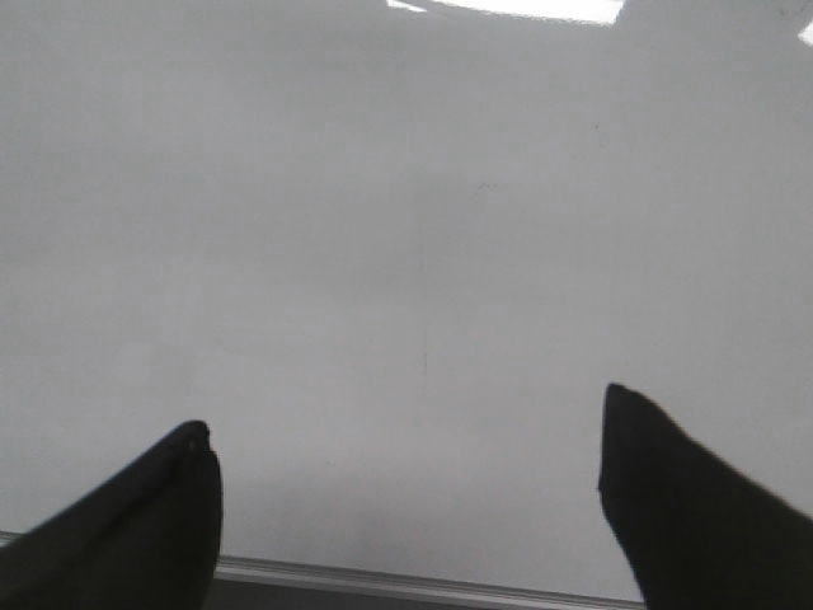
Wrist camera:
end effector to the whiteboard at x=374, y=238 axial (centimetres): 19
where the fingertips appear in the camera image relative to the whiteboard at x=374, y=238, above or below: below
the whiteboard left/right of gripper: left
